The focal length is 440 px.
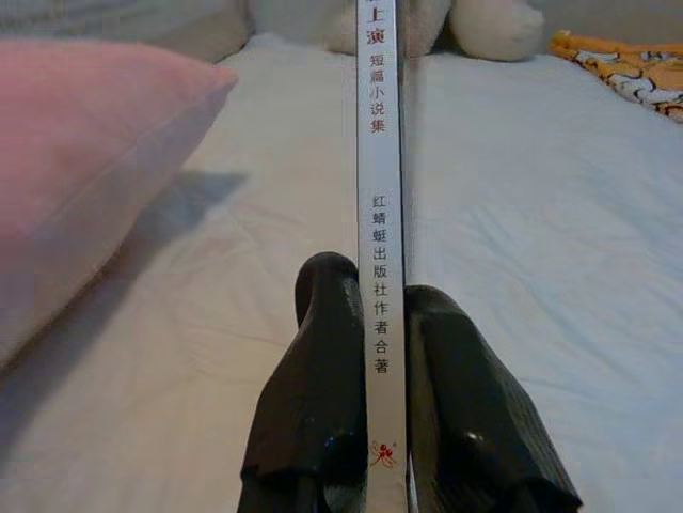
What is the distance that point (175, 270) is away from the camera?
320 millimetres

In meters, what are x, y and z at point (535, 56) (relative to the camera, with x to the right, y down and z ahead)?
(0.435, -0.462, 0.979)

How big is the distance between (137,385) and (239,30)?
0.96 metres

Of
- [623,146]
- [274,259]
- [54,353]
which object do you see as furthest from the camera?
[623,146]

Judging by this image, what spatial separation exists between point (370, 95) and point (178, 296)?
9.76 inches

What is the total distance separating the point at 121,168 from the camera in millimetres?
263

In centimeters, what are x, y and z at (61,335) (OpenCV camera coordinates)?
(-17.1, 4.6, 26.2)

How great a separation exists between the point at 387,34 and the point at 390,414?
0.241ft

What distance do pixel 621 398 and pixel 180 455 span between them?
0.23m

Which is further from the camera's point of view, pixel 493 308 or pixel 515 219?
pixel 515 219

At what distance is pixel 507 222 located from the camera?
1.305 feet

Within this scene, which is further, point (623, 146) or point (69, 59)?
point (623, 146)

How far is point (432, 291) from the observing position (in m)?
0.09

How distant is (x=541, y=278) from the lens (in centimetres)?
33.0

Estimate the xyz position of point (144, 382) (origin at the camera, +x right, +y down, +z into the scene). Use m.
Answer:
(-0.110, 0.068, 0.239)

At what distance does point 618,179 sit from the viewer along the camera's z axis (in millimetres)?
480

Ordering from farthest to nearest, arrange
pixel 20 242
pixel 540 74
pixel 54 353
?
pixel 540 74
pixel 54 353
pixel 20 242

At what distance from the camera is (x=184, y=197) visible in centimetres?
41.7

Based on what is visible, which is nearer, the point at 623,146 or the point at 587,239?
the point at 587,239

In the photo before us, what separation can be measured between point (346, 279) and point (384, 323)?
1.3 cm

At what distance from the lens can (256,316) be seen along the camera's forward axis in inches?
11.14

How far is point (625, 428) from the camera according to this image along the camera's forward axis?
0.23 meters

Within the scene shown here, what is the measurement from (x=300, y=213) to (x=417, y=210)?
0.362 feet
